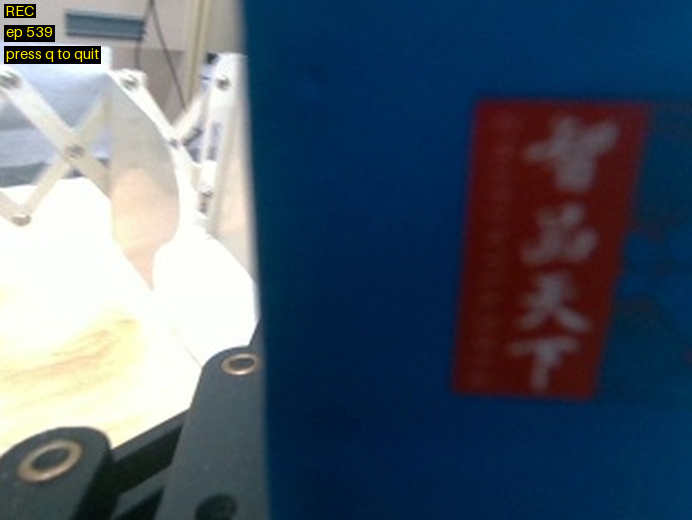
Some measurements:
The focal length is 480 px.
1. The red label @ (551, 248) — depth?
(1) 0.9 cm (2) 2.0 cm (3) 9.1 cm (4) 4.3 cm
4
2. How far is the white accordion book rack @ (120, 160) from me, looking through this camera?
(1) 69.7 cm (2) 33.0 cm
2
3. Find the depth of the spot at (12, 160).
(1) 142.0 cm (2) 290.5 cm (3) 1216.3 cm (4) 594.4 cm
1
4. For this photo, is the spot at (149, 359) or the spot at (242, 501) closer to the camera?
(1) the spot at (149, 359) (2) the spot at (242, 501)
2
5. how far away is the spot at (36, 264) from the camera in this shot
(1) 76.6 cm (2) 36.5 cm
2
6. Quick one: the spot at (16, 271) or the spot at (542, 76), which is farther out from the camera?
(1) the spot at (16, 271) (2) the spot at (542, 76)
1
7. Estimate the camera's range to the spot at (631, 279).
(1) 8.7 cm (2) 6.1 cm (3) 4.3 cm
3
